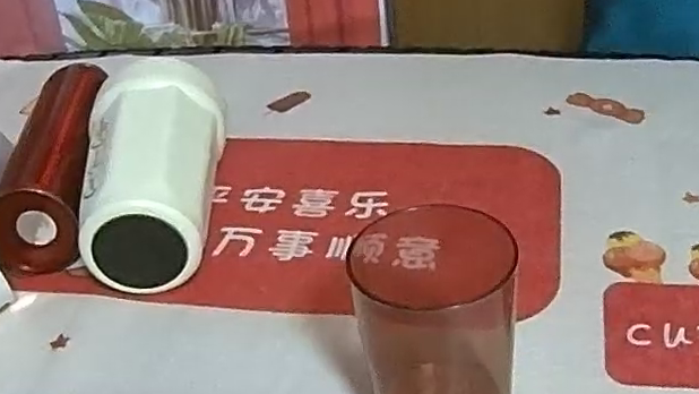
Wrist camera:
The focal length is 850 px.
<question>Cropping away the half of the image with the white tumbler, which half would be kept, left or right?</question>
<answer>right</answer>
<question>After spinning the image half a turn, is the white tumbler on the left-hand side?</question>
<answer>no</answer>
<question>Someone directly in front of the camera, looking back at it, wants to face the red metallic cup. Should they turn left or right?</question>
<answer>right</answer>
